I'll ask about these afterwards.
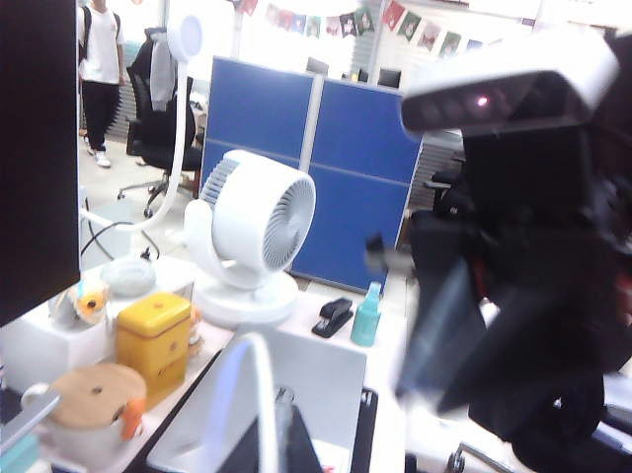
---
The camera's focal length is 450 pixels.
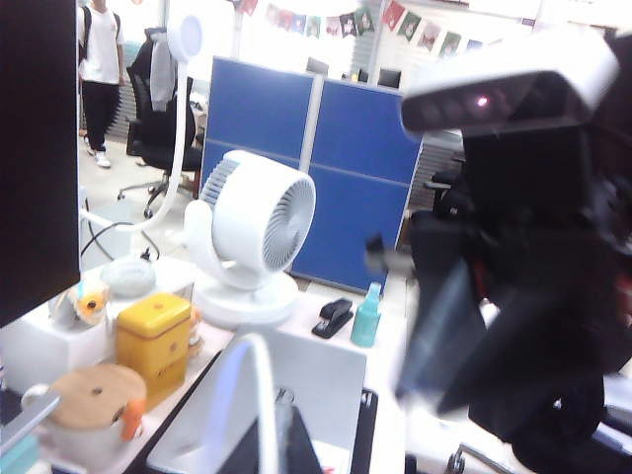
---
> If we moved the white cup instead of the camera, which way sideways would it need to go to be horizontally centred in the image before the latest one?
right
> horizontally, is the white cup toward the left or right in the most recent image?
left
